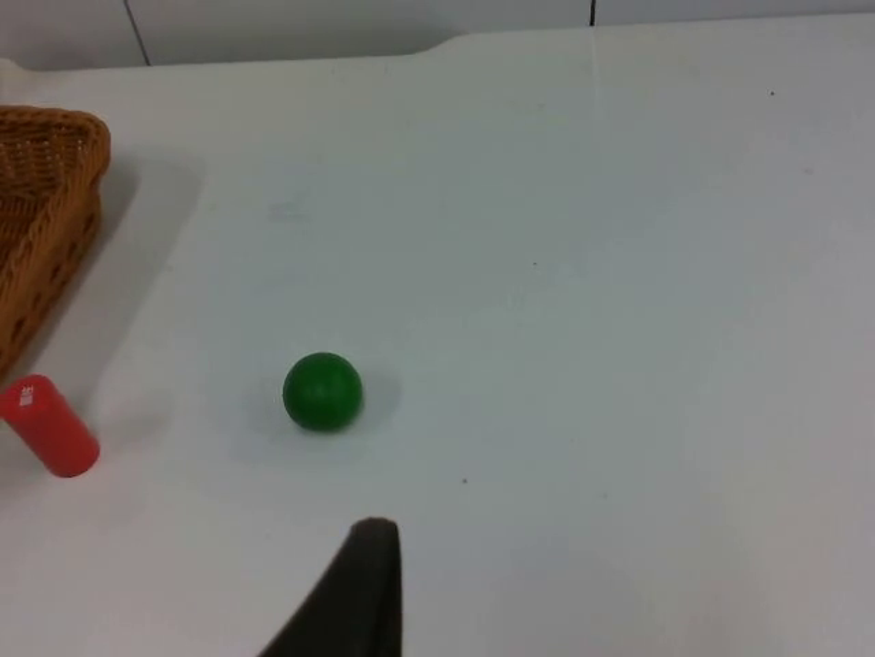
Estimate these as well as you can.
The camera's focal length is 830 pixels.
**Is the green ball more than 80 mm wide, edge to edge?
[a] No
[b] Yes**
a

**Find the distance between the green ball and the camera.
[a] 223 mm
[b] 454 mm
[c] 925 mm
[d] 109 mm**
b

